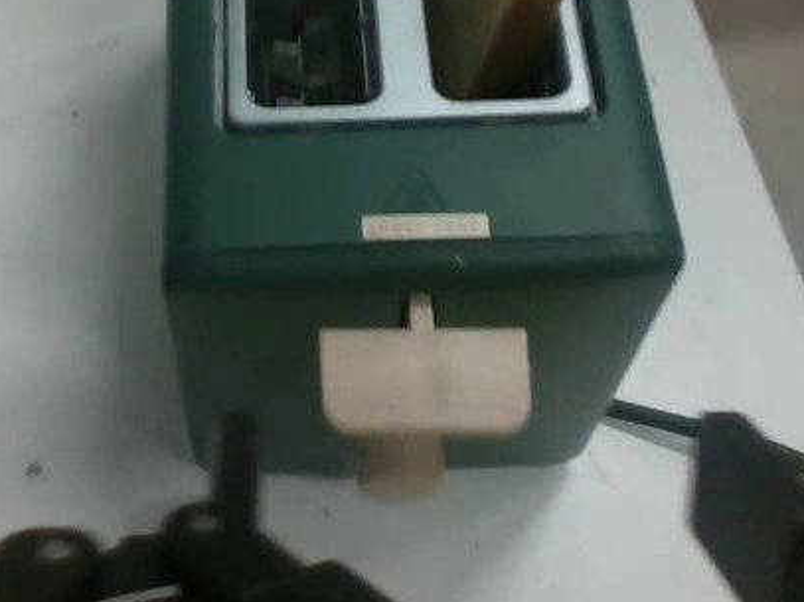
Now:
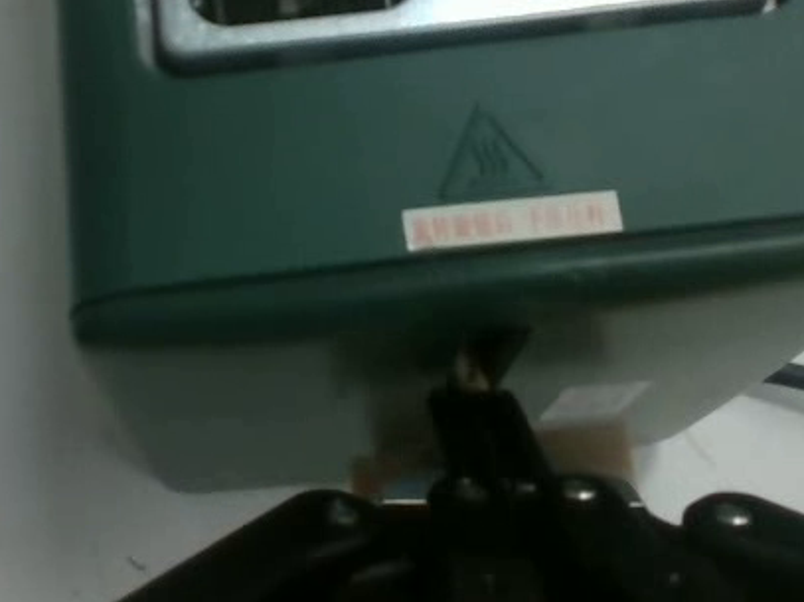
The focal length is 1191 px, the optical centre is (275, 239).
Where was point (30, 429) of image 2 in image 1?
[103, 424]
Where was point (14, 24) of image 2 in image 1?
[116, 135]
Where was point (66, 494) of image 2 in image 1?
[126, 472]
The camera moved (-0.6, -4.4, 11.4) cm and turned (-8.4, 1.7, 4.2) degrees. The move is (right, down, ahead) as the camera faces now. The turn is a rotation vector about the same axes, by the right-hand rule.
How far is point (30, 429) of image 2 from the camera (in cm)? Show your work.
Match in image 1: (103, 424)
Lens distortion: small
Without the rotation = (103, 424) rotated by (8.4, -1.7, -4.2) degrees = (77, 262)
Disparity in y = 262 - 429 = -167 px
Pixels from centre = 262 - 239 = 23 px
Depth = (focal length × move down - pixels from centre × move ahead) / disparity = (1191 × (-4.4) - 23 × 11.4) / (-167) = (-5240.4 - 262.2) / (-167) = -5502.6 / (-167) = 32.9 cm
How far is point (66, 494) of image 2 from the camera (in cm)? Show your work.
Match in image 1: (126, 472)
Lens distortion: small
Without the rotation = (126, 472) rotated by (8.4, -1.7, -4.2) degrees = (104, 307)
Disparity in y = 307 - 494 = -187 px
Pixels from centre = 307 - 239 = 68 px
Depth = (focal length × move down - pixels from centre × move ahead) / disparity = (1191 × (-4.4) - 68 × 11.4) / (-187) = (-5240.4 - 775.2) / (-187) = -6015.6 / (-187) = 32.2 cm
